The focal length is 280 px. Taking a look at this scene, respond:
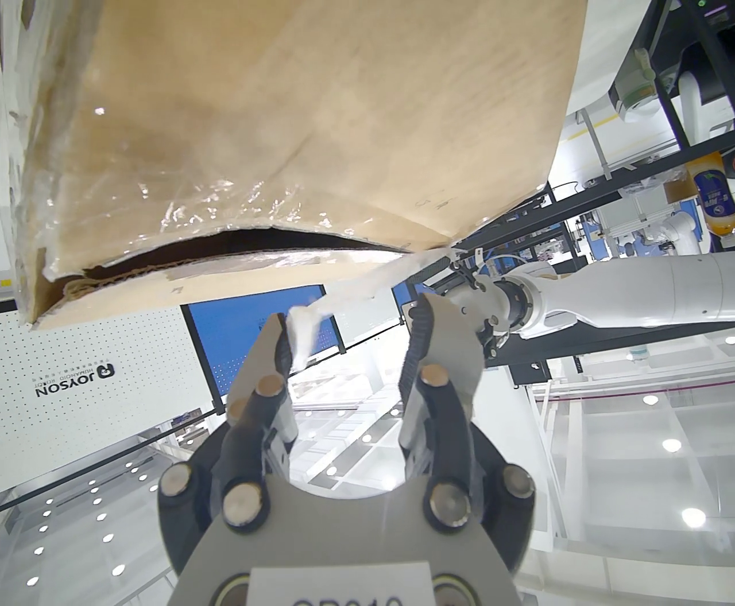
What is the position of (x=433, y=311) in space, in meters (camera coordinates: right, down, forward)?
(0.030, 0.003, 0.105)

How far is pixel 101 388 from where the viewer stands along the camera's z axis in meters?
1.661

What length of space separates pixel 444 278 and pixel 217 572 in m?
0.309

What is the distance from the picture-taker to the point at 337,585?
4.6 centimetres

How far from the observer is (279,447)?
0.079 meters

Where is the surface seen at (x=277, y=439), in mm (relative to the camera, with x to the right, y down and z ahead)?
(-22, 38, 77)

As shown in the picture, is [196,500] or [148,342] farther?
[148,342]

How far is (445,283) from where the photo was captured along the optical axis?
0.318 m

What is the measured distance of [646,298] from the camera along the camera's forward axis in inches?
11.74

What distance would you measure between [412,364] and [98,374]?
228.0 centimetres

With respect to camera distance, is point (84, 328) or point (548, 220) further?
point (84, 328)

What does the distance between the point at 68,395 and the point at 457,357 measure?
2285mm

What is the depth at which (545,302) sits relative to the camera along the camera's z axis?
33.7cm

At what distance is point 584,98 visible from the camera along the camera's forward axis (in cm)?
41.8

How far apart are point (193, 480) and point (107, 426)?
7.434 feet

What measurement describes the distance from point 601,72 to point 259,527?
2.002 feet

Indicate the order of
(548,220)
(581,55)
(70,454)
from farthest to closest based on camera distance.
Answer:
(70,454)
(548,220)
(581,55)

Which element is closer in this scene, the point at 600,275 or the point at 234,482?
the point at 234,482

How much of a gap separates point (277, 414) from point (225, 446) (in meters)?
0.014

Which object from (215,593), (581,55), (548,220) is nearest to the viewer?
(215,593)

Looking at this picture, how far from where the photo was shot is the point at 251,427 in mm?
74

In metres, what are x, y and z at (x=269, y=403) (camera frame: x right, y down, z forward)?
(-0.025, 0.029, 0.081)

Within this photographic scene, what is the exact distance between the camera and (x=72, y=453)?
1494 mm
